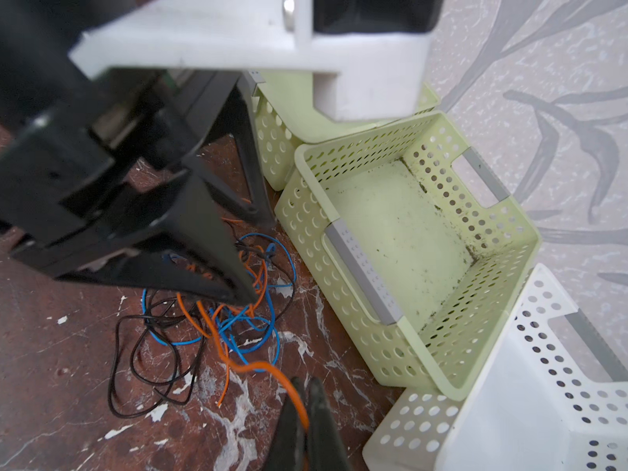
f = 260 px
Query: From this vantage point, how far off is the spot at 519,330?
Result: 35.7 centimetres
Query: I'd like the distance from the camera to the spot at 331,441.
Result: 6.5 centimetres
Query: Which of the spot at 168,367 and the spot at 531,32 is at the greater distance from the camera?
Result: The spot at 531,32
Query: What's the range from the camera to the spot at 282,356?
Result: 22.1 centimetres
